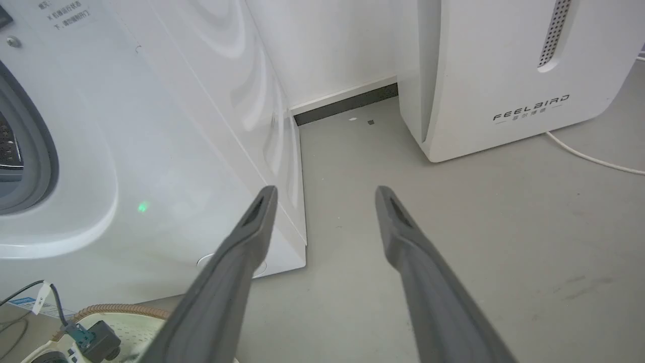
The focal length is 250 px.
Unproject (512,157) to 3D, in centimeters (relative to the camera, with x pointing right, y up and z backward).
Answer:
(40.3, 4.6, -51.3)

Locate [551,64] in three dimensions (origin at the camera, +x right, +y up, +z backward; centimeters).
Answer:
(37.4, 18.7, -38.7)

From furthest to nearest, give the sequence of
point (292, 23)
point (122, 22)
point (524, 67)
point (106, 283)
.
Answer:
point (292, 23) > point (106, 283) > point (524, 67) > point (122, 22)

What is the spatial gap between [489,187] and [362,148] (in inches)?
12.10

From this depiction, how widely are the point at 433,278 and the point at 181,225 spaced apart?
342mm

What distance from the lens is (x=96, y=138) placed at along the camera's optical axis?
246 mm

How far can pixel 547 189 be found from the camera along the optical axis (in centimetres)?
44.5

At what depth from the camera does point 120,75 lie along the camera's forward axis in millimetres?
191

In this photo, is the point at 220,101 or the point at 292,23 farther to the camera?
the point at 292,23

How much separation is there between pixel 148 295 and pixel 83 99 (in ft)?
1.420

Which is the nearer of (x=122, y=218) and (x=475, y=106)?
(x=122, y=218)

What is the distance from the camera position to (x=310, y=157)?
0.716 metres

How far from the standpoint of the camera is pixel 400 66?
0.535 metres

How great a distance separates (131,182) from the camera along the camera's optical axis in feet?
0.880

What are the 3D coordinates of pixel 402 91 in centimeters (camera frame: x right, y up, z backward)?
(18.9, 20.6, -57.5)

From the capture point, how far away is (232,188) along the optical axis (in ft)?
0.958

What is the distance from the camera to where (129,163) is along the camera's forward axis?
0.250 meters

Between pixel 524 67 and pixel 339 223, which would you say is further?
pixel 339 223

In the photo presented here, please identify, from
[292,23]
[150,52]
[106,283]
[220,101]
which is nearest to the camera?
[150,52]

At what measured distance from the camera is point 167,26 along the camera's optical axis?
21.9cm

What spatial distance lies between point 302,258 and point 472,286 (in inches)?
10.96

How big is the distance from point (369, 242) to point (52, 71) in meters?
0.482

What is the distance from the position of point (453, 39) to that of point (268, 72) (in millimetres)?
423
